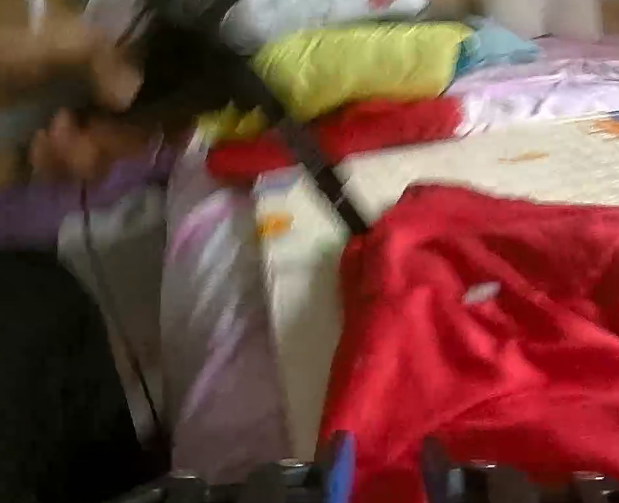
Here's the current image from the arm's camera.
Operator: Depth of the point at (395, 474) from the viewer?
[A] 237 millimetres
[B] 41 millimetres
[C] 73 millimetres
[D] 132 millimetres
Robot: [D] 132 millimetres
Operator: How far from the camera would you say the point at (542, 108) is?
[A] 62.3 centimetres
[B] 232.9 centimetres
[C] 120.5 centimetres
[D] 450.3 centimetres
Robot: [A] 62.3 centimetres
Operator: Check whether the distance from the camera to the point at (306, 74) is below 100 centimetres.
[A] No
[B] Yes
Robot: [B] Yes
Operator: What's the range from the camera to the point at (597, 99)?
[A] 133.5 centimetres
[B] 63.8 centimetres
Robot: [B] 63.8 centimetres
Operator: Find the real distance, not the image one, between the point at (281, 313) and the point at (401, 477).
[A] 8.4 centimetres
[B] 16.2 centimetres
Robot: [B] 16.2 centimetres
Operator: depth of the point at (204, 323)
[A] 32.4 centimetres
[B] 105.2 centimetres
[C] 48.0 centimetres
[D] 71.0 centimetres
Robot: [A] 32.4 centimetres
